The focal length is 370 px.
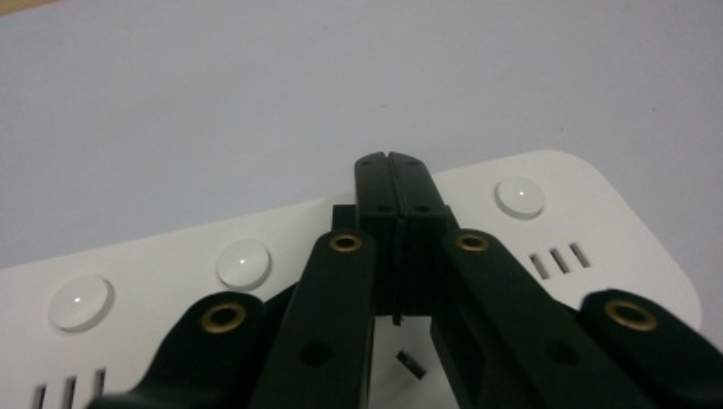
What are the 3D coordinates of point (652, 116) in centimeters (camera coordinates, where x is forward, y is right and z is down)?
(18.1, 14.5, -4.3)

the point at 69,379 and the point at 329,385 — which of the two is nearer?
the point at 329,385

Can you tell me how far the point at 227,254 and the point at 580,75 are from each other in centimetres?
20.4

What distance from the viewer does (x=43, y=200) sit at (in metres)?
0.154

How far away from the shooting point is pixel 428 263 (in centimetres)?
8.2

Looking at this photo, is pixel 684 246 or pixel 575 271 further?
pixel 684 246

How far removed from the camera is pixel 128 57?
0.701ft

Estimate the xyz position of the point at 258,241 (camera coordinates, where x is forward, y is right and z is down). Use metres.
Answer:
(0.106, -0.029, 0.011)

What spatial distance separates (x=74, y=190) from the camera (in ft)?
0.516

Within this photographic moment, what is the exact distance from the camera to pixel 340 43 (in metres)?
0.219

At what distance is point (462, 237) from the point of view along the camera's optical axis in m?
0.078

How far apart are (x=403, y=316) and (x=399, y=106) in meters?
0.127

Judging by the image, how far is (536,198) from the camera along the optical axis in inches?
4.41

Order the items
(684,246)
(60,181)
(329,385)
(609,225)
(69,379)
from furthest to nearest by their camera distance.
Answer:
(60,181) > (684,246) > (609,225) > (69,379) > (329,385)

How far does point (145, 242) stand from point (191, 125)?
92mm

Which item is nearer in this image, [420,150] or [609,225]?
[609,225]

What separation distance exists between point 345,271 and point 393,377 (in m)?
0.035

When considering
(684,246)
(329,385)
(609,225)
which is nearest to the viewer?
(329,385)

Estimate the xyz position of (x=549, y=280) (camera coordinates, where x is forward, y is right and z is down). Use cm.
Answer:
(9.8, 5.1, 2.1)

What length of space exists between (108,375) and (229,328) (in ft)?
0.167

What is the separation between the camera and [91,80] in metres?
0.201

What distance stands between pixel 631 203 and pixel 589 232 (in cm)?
6.4

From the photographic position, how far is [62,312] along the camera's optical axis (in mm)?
92
